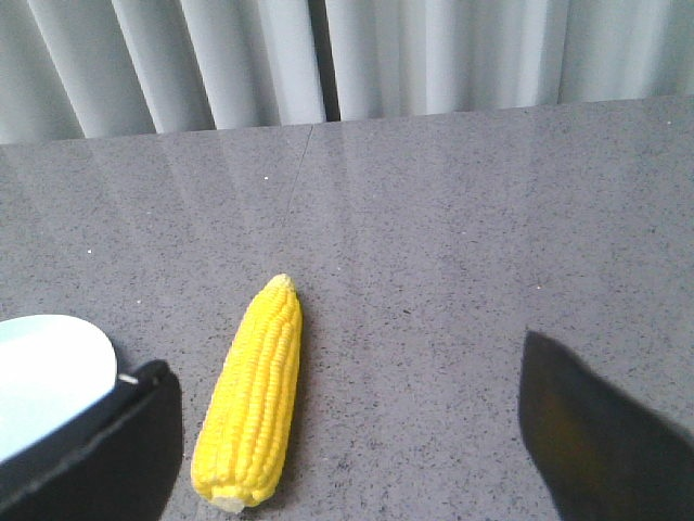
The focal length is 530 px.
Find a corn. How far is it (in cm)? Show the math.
Position in the image: (253, 396)
Endpoints: (218, 380), (294, 404)
Apparent size = √((294 − 218)² + (404 − 380)²) = 80 px
Physical size ≈ 5.0 cm
Distance = focal length × physical size / apparent size = 530 × 5.0 / 80 = 33.1 cm
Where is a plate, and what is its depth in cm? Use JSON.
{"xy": [43, 365], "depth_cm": 41.3}
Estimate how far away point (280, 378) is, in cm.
33.4
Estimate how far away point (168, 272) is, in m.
0.492
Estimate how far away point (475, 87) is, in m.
0.691
